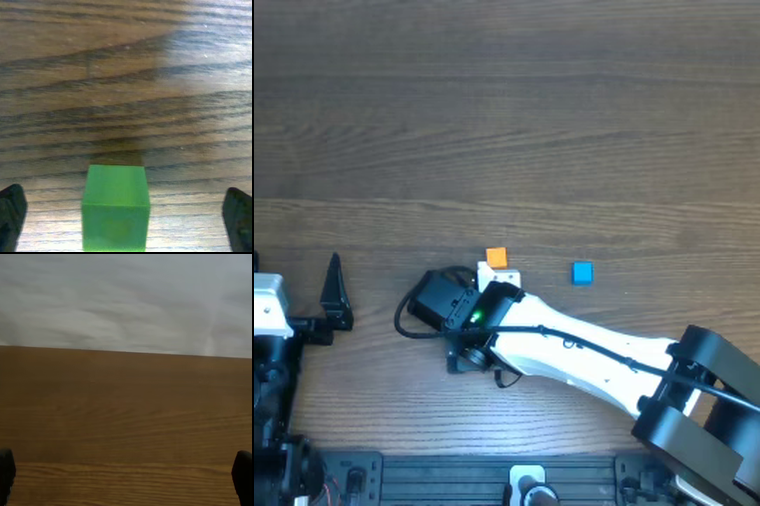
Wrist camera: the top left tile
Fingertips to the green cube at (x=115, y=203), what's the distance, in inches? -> 0.6 inches
